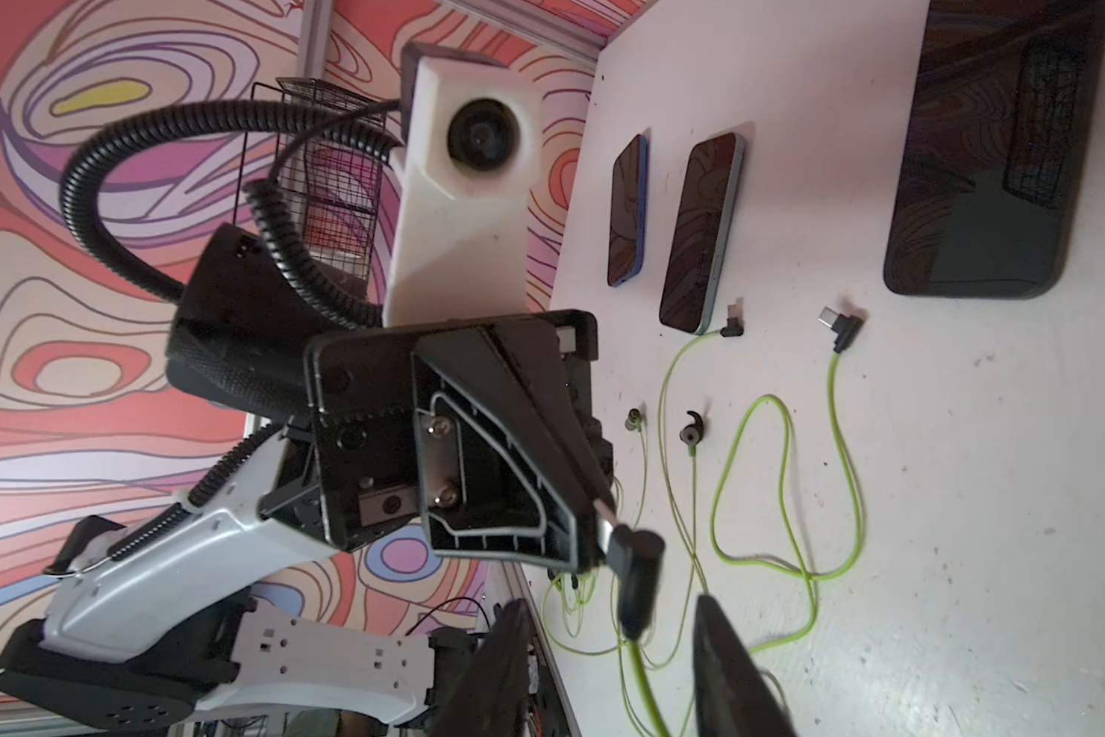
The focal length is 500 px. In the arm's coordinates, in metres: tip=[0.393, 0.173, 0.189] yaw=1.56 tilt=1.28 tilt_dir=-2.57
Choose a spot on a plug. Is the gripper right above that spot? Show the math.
Plug: pixel (633, 567)
Spot straight below the gripper: (1080, 624)
Gap right in the image ≈ -0.002 m
Gap up in the image ≈ 0.010 m
Image right, in the arm's axes = (cos(yaw), sin(yaw)) = (cos(1.56), sin(1.56)) = (0.011, 1.000)
Image up, in the arm's axes = (-sin(yaw), cos(yaw)) = (-1.000, 0.011)
Move = gap right × image right + gap up × image up = -0.002 × (0.011, 1.000) + 0.010 × (-1.000, 0.011) = (-0.010, -0.002) m
Goal = tip + move = (0.393, 0.173) + (-0.010, -0.002) = (0.383, 0.171) m
Distance to move = √((-0.010)² + (-0.002)²) = 0.010 m
Lined up (within 0.02 m)? 0.010 < 0.02, so yes
